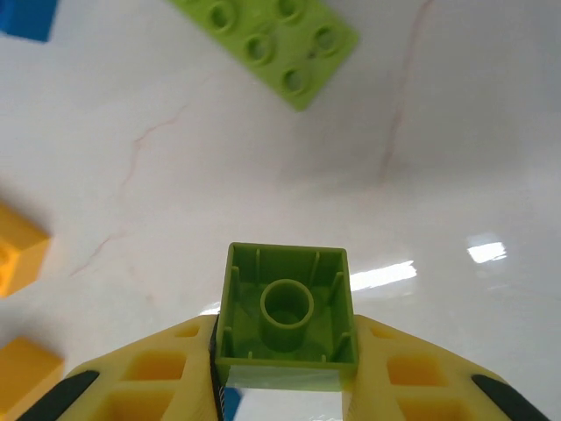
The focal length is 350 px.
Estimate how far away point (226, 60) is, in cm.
13.1
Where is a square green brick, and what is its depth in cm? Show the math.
Pixel: (287, 333)
Opposite edges: (284, 388), (292, 247)
Size in the image = sqrt((292 - 284)^2 + (388 - 247)^2) = 141 px
True size ≈ 3.5 cm
Distance from the camera = focal length * true size / size in the image = 350 * 3.5 / 141 = 8.7 cm
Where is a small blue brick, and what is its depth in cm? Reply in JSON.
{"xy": [28, 19], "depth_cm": 13.1}
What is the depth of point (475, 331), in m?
0.14
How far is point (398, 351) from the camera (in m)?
0.07
